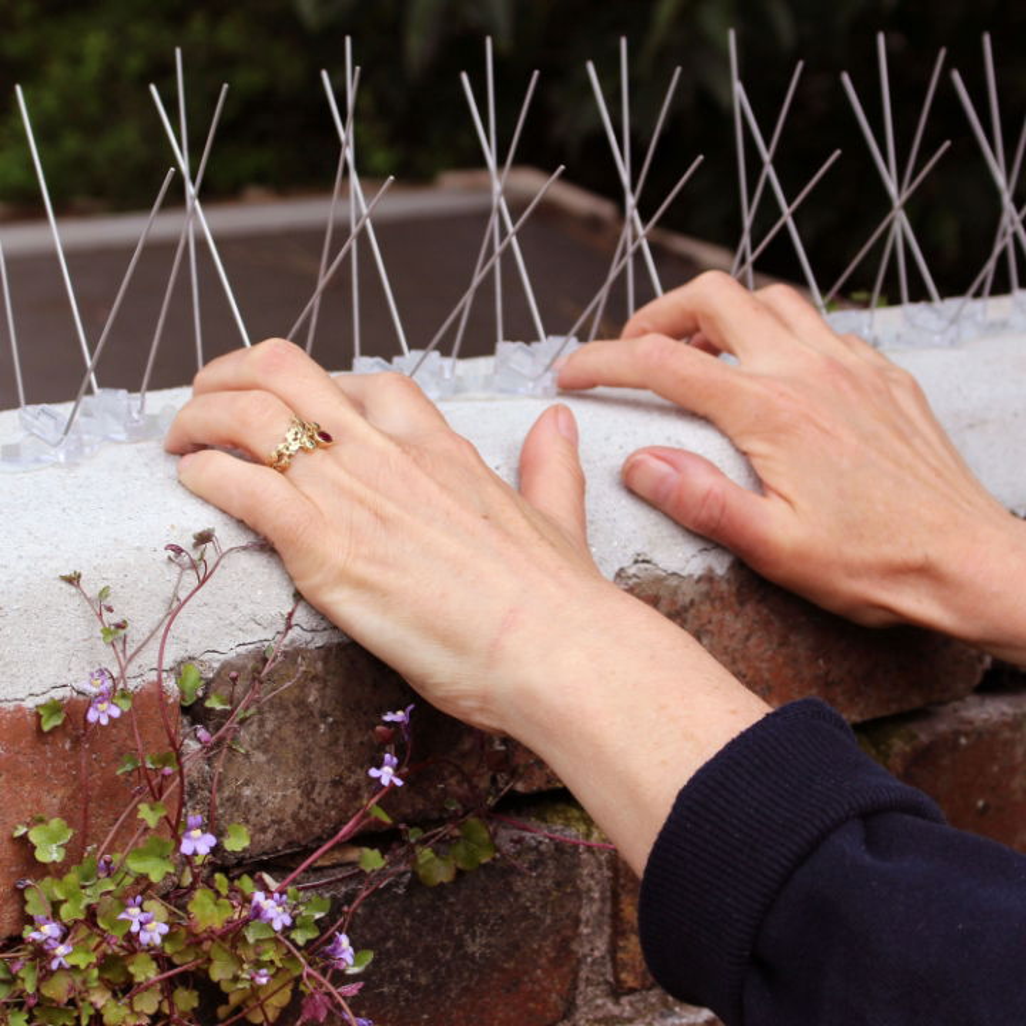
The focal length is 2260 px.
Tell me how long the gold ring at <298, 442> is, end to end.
2.3 cm.
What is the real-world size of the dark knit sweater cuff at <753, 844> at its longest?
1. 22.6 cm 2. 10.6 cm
2.
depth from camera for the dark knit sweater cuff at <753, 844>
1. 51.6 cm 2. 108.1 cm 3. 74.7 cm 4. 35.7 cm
3.
